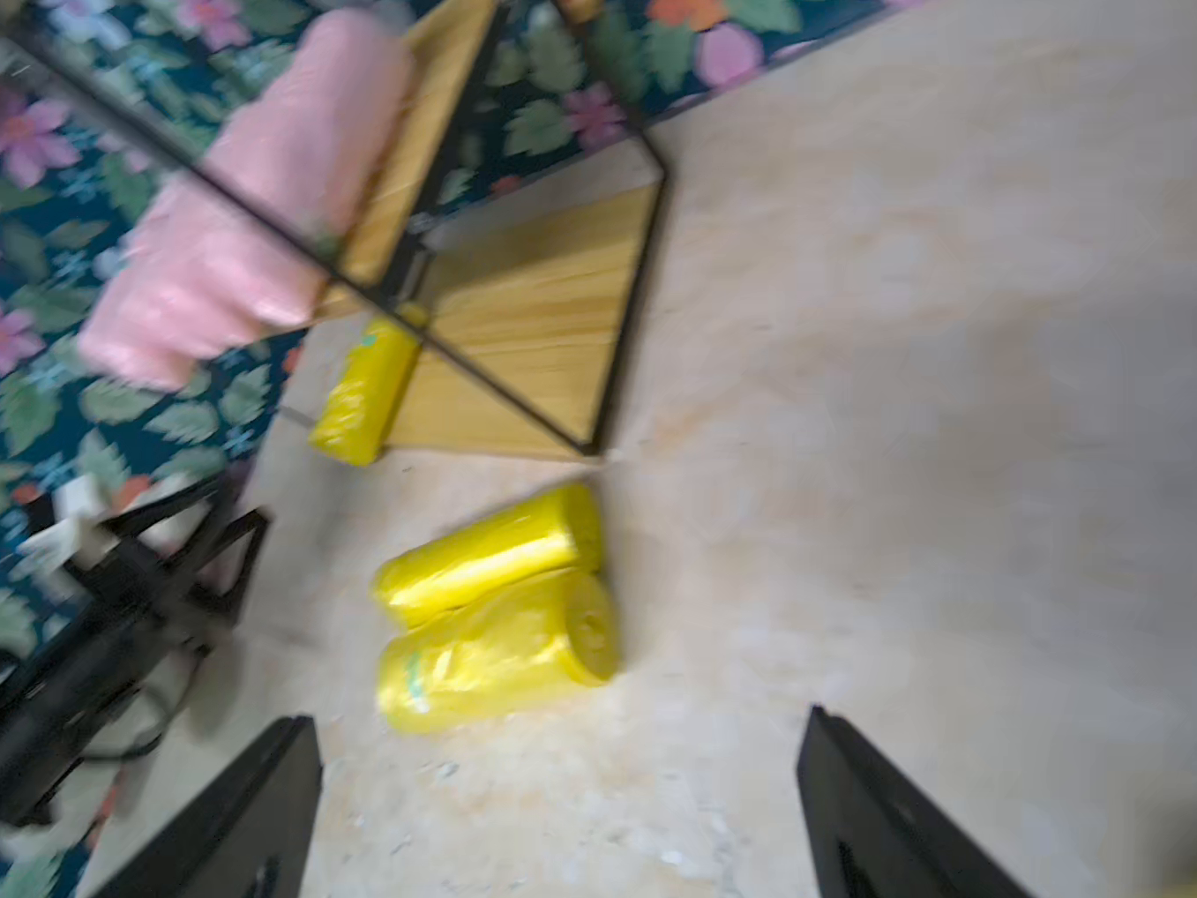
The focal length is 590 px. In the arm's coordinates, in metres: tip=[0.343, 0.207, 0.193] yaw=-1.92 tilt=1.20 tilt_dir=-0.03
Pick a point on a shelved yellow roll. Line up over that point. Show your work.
Shelved yellow roll: pixel (358, 415)
Spot straight below the gripper: (873, 817)
Offset right in the picture ≈ -0.300 m
Offset up in the picture ≈ 0.265 m
Picture right, in the arm's axes = (cos(yaw), sin(yaw)) = (cos(-1.92), sin(-1.92)) = (-0.342, -0.940)
Picture up, in the arm's axes = (-sin(yaw), cos(yaw)) = (0.940, -0.342)
Move = offset right × picture right + offset up × picture up = -0.300 × (-0.342, -0.940) + 0.265 × (0.940, -0.342) = (0.352, 0.191) m
Target = tip + move = (0.343, 0.207) + (0.352, 0.191) = (0.695, 0.398) m
Distance to move = √(0.352² + 0.191²) = 0.400 m
Already lined up (within 0.02 m)? 0.400 ≥ 0.02, so no
